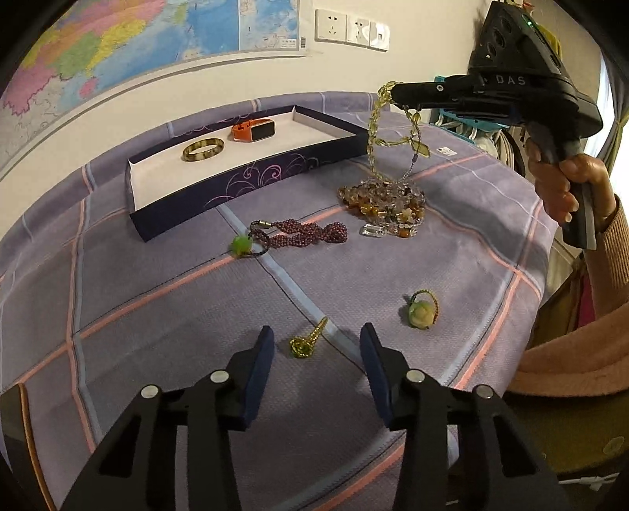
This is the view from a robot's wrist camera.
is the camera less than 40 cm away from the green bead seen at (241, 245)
yes
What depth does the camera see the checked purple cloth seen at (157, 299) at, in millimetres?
approximately 139 mm
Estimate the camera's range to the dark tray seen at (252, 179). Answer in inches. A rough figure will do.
approximately 8 in
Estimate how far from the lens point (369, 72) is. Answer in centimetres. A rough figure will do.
approximately 48 cm
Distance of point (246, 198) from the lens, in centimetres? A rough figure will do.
approximately 22 cm
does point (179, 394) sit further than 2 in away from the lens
yes
